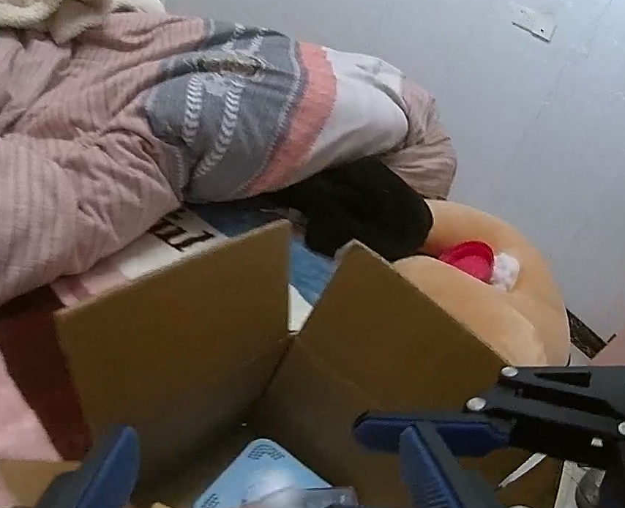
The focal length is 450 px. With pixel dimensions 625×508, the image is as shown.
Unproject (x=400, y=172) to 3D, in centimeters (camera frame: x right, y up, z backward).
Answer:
(12.5, 11.7, -62.4)

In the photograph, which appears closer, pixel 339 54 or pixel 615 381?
pixel 615 381

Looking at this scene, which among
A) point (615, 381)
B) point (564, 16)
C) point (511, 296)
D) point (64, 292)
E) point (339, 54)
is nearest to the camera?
point (615, 381)

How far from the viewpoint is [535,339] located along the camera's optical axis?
16.32 inches

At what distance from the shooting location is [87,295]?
0.37 m

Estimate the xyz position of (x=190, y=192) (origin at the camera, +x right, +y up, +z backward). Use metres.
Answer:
(-0.138, 0.073, -0.499)

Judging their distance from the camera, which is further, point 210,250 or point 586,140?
point 586,140

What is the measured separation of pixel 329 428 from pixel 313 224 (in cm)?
31.9

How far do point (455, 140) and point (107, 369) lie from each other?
1895 millimetres

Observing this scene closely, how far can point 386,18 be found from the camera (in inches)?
71.86

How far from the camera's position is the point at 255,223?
55.9cm

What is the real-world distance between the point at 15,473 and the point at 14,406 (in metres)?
0.20

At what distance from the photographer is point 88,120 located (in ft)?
1.52

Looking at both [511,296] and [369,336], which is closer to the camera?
[369,336]

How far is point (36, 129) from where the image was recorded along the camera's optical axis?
463 millimetres

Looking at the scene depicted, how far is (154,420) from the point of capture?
19.2 centimetres

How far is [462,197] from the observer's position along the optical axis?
6.191 ft

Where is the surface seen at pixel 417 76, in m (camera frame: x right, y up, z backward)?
(0.468, 0.786, -1.839)

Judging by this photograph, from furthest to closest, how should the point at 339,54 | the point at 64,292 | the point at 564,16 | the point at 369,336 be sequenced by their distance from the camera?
the point at 564,16 → the point at 339,54 → the point at 64,292 → the point at 369,336

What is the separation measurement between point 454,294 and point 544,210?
1489 mm

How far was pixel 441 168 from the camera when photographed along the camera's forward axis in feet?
2.18

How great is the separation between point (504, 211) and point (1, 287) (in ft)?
6.07

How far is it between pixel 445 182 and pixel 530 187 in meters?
1.24
